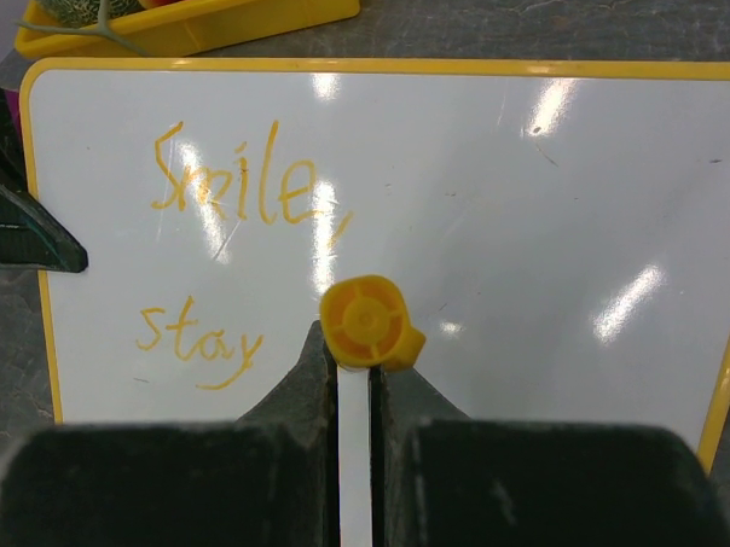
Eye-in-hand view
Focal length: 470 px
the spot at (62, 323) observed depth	278 mm
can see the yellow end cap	Yes
